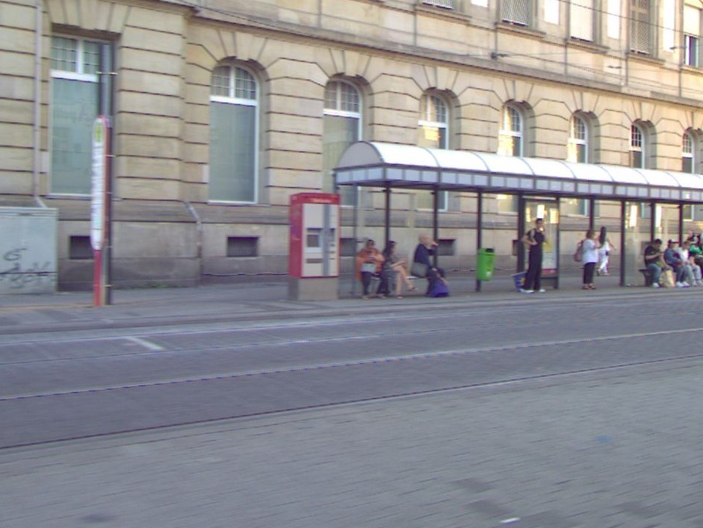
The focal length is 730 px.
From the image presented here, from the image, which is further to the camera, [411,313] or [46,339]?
[411,313]

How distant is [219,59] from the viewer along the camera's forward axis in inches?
717

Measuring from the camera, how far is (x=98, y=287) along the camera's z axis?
41.1 ft

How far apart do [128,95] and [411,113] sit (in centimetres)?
882

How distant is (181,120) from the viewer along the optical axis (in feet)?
55.0

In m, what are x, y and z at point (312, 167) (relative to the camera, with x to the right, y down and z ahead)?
(-1.06, -2.48, 19.44)

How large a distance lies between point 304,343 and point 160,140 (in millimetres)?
9213

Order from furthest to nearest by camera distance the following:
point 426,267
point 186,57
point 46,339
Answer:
1. point 186,57
2. point 426,267
3. point 46,339

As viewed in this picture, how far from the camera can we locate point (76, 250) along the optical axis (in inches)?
598

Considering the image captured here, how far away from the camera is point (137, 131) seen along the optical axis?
15.8 meters

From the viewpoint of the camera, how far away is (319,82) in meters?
19.5

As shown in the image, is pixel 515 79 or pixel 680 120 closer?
pixel 515 79

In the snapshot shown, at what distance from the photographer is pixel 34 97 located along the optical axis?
14.3 meters

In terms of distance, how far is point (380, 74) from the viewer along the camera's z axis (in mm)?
20651

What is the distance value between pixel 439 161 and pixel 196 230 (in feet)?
19.7

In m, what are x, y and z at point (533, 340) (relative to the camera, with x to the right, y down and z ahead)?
(2.22, 0.90, 9.33)

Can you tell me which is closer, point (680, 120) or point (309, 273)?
point (309, 273)

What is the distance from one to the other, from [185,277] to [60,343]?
27.2 ft

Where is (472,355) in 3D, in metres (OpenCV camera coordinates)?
(1.29, 0.94, 8.15)

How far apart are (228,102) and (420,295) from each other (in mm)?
7816

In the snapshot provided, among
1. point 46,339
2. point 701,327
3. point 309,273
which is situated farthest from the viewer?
point 309,273

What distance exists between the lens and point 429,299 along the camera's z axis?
13.6 metres

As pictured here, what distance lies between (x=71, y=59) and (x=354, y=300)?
328 inches
